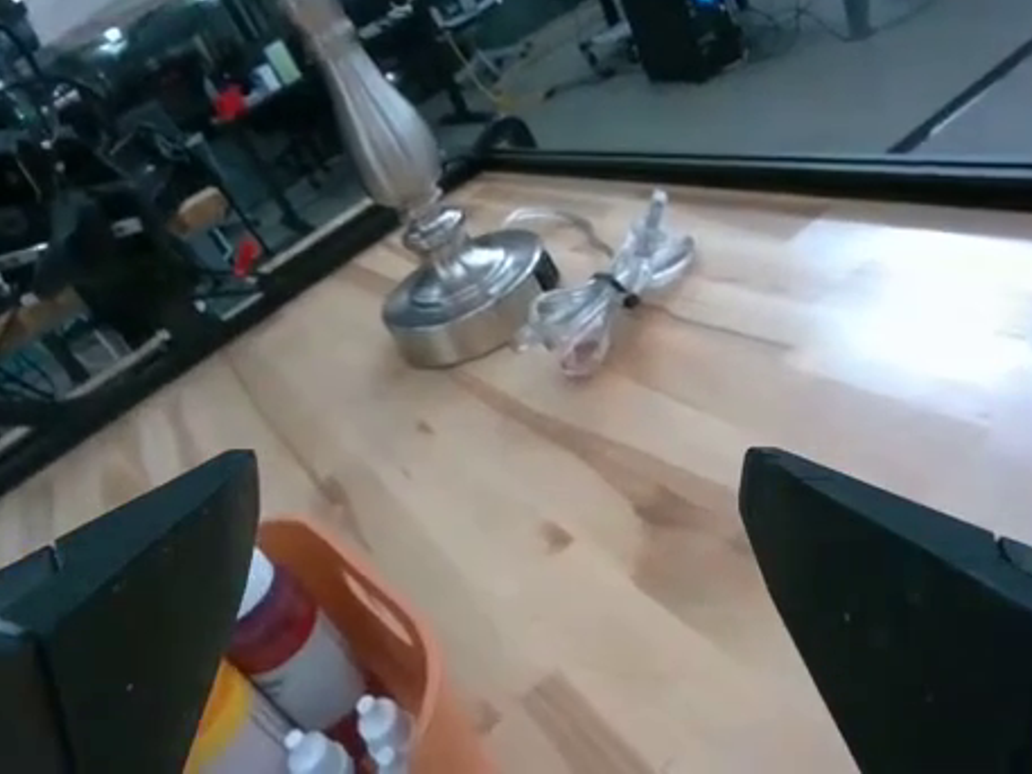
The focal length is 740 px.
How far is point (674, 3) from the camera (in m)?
3.316
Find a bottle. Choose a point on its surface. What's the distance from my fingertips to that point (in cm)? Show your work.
Where the fingertips would meet: at (520, 490), depth ≈ 10.9 cm
Bottle: at (287, 653), depth ≈ 25.1 cm
Ahead = object depth − fingertip depth = 25.1 − 10.9 = 14.2 cm
Right of the fingertips ≈ -6.6 cm
Down from the fingertips ≈ 8.0 cm
Total distance = √(ahead² + right² + down²) = √(14.2² + (-6.6)² + 8.0²) = 17.6 cm
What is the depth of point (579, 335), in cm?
39.4
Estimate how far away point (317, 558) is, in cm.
27.8
